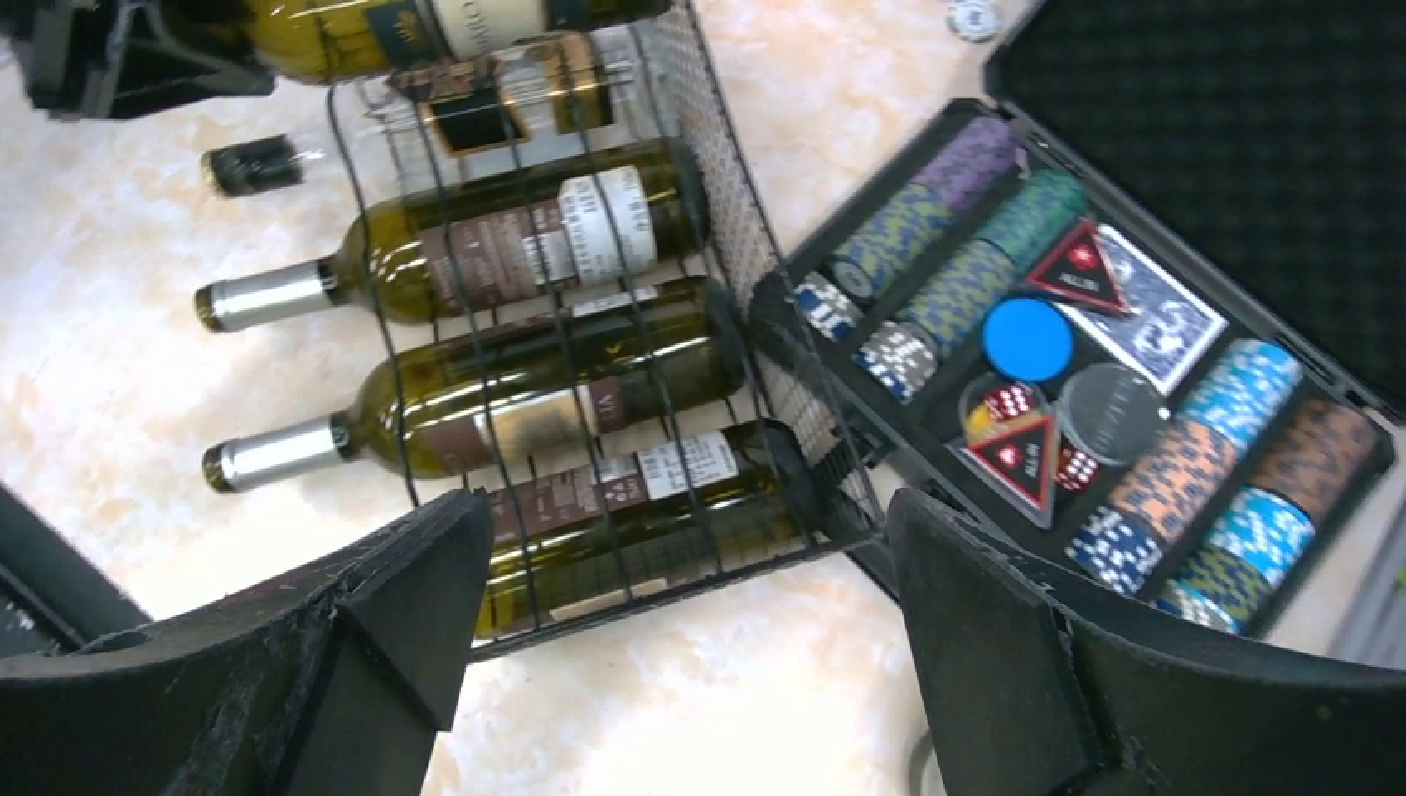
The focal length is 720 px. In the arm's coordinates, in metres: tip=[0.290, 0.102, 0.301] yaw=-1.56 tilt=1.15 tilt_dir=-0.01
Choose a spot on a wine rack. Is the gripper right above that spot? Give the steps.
Wine rack: at (690, 563)
Where the gripper would land: (673, 567)
Gap right in the image: about 0.008 m
Gap up in the image: about 0.003 m
Image right, in the arm's axes = (cos(yaw), sin(yaw)) = (cos(-1.56), sin(-1.56)) = (0.011, -1.000)
Image up, in the arm's axes = (-sin(yaw), cos(yaw)) = (1.000, 0.011)
Move = gap right * image right + gap up * image up = 0.008 * (0.011, -1.000) + 0.003 * (1.000, 0.011) = (0.003, -0.008) m
New position = tip + move = (0.290, 0.102) + (0.003, -0.008) = (0.293, 0.094) m
Distance to move = sqrt(0.003^2 + (-0.008)^2) = 0.009 m
Lined up (within 0.02 m)? 0.009 < 0.02, so yes
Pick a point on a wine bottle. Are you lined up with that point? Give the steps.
Wine bottle: at (617, 373)
Where the gripper would land: (673, 567)
Gap right in the image: about -0.032 m
Gap up in the image: about 0.099 m
Image right, in the arm's axes = (cos(yaw), sin(yaw)) = (cos(-1.56), sin(-1.56)) = (0.011, -1.000)
Image up, in the arm's axes = (-sin(yaw), cos(yaw)) = (1.000, 0.011)
Move = gap right * image right + gap up * image up = -0.032 * (0.011, -1.000) + 0.099 * (1.000, 0.011) = (0.099, 0.033) m
New position = tip + move = (0.290, 0.102) + (0.099, 0.033) = (0.389, 0.135) m
Distance to move = sqrt(0.099^2 + 0.033^2) = 0.104 m
Lined up (within 0.02 m)? 0.104 >= 0.02, so no
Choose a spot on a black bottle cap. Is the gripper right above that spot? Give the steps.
Black bottle cap: at (251, 166)
Where the gripper would land: (673, 567)
Gap right in the image: about -0.253 m
Gap up in the image: about 0.228 m
Image right, in the arm's axes = (cos(yaw), sin(yaw)) = (cos(-1.56), sin(-1.56)) = (0.011, -1.000)
Image up, in the arm's axes = (-sin(yaw), cos(yaw)) = (1.000, 0.011)
Move = gap right * image right + gap up * image up = -0.253 * (0.011, -1.000) + 0.228 * (1.000, 0.011) = (0.225, 0.256) m
New position = tip + move = (0.290, 0.102) + (0.225, 0.256) = (0.515, 0.358) m
Distance to move = sqrt(0.225^2 + 0.256^2) = 0.341 m
Lined up (within 0.02 m)? 0.341 >= 0.02, so no
